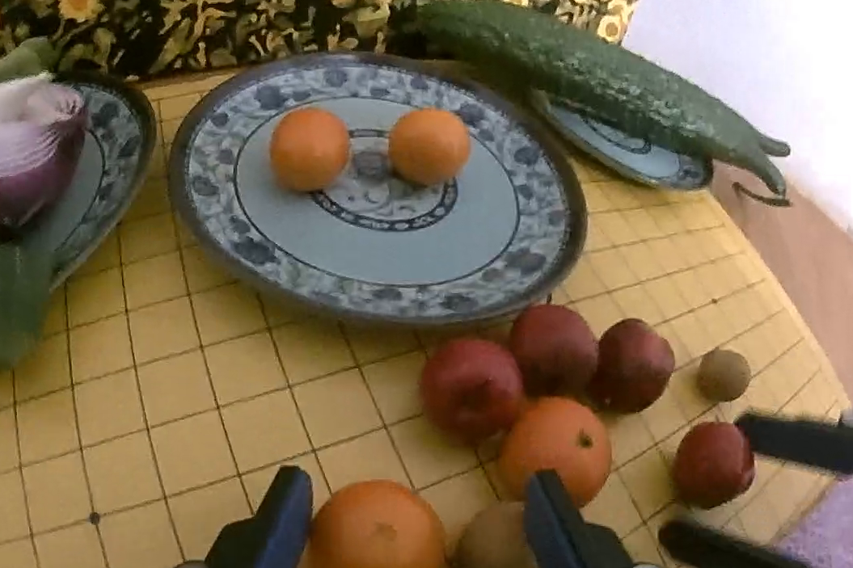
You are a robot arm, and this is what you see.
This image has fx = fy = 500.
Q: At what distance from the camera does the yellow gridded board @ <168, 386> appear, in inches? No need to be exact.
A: 6 inches or so.
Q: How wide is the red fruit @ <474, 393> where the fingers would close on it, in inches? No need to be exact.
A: 1 inch
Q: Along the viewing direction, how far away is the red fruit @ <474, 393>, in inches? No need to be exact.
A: Roughly 5 inches.
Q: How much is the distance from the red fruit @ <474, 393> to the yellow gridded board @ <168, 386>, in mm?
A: I'd say 94 millimetres.
